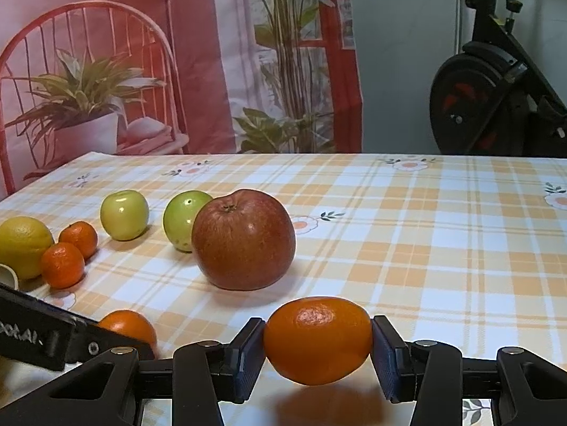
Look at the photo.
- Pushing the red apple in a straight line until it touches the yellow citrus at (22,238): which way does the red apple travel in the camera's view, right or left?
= left
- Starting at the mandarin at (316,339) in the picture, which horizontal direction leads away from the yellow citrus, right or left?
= right
